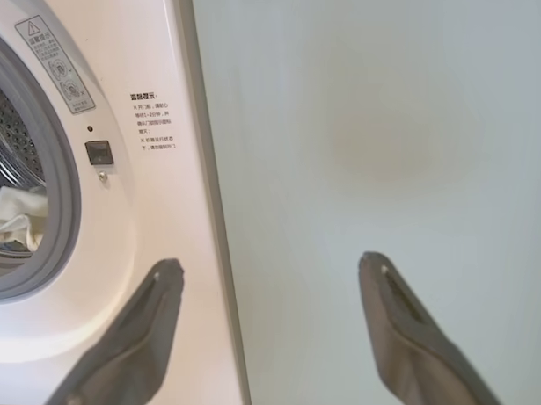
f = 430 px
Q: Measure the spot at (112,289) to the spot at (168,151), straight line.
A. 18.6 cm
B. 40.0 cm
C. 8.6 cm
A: A.
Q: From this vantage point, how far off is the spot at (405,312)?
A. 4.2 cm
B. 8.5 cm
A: B.
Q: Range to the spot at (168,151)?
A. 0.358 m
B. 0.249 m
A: A.
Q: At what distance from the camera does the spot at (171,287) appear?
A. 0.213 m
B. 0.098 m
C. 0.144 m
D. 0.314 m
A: B.
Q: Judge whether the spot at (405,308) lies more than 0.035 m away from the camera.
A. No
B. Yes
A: B.
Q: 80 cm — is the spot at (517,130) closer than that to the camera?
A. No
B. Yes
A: B.
